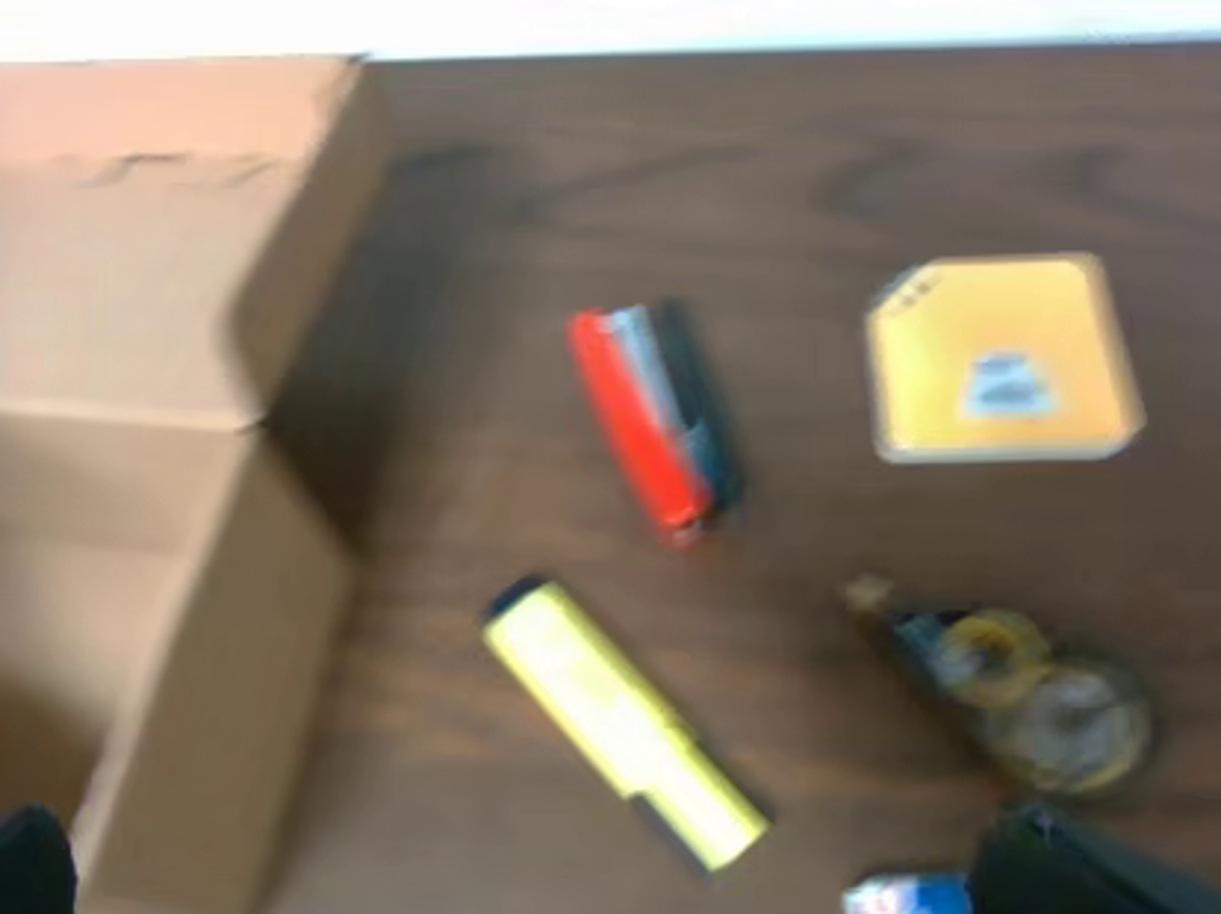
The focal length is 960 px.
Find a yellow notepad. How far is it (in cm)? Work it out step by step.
Pixel: (998, 349)
Endpoints: (872, 364), (1126, 354)
Apparent size = sqrt((1126 - 872)^2 + (364 - 354)^2) = 254 px
Physical size ≈ 9.0 cm
Distance = focal length * physical size / apparent size = 960 * 9.0 / 254 = 34.0 cm
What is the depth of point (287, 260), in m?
0.298
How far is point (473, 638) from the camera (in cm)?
34.2
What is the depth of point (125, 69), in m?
0.348
